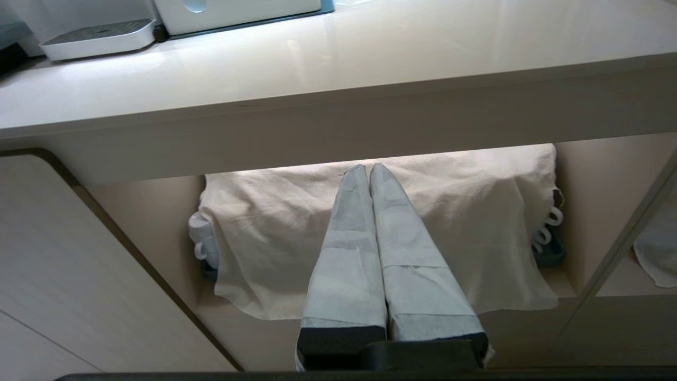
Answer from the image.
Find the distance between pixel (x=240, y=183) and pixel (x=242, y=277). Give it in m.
About 0.207 metres.
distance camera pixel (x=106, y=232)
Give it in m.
About 0.547 metres.
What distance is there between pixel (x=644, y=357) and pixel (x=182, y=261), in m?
About 1.144 metres.
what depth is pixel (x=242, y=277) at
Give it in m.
About 0.762 metres.
